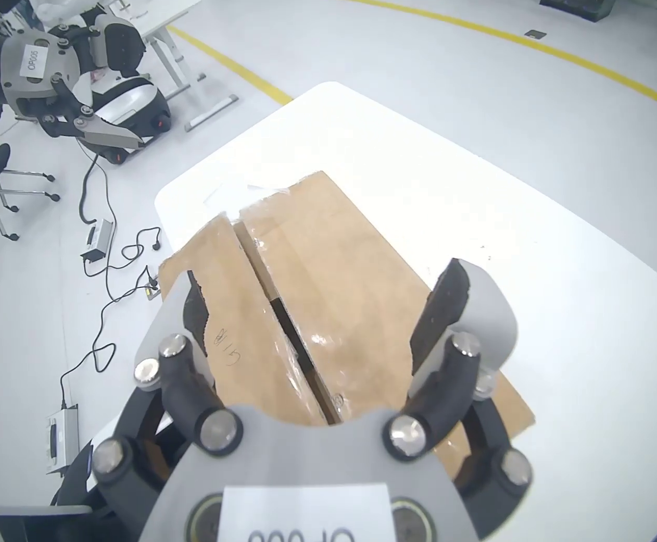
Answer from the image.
hey which is further back, the box at pixel [317, 267] or the surface at [582, 229] the surface at [582, 229]
quick q: the surface at [466, 234] under 29cm from the cam? True or false? false
Give the 3D distance separating the surface at [195, 174] and the surface at [582, 229]. 79.9cm
how much behind the surface at [195, 174] is the surface at [346, 23] 141.4cm
What depth does the camera see the surface at [83, 164] at? 189.8cm
Tell me the distance from the camera to the surface at [192, 289]. 10.0cm
